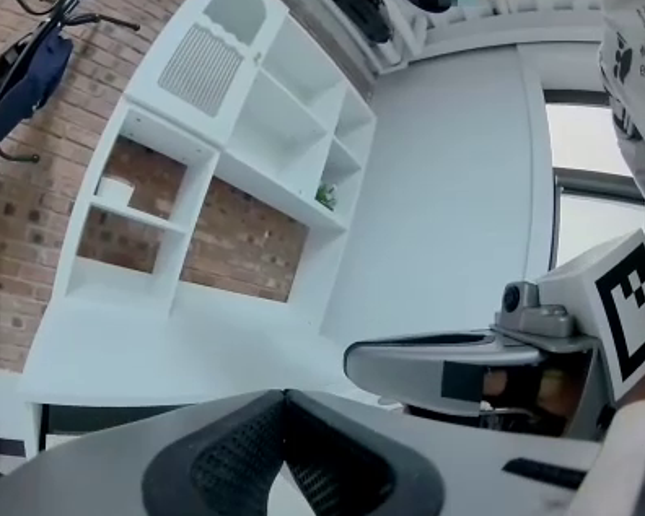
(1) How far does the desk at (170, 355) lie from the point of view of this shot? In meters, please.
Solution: The desk at (170, 355) sits about 0.389 m away.
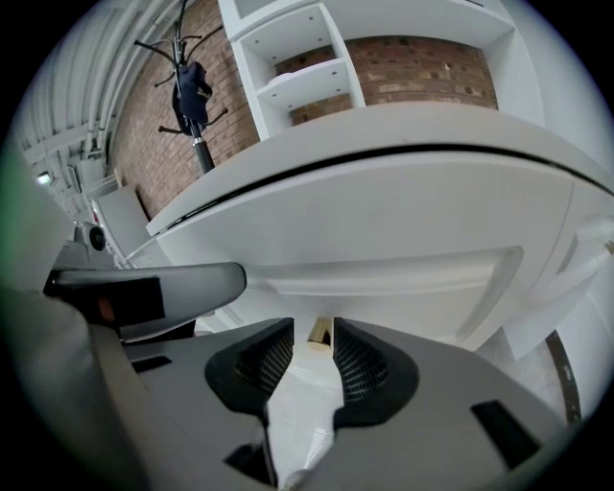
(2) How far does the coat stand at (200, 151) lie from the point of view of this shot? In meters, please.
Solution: The coat stand at (200, 151) sits about 0.393 m away.
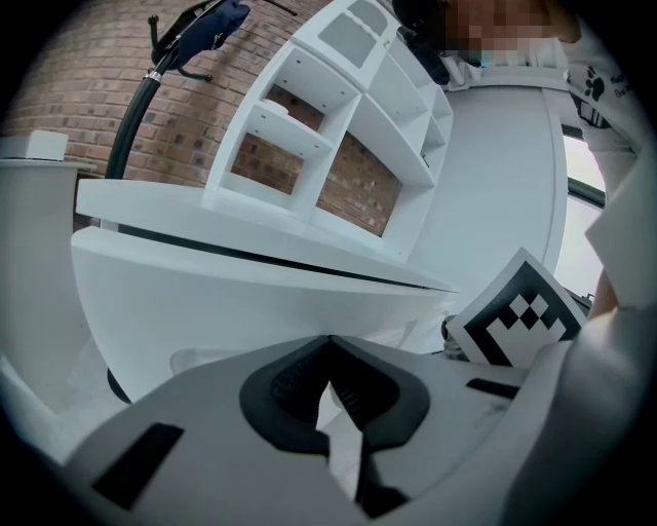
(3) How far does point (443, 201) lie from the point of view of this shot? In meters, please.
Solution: Point (443, 201) sits about 1.020 m away.
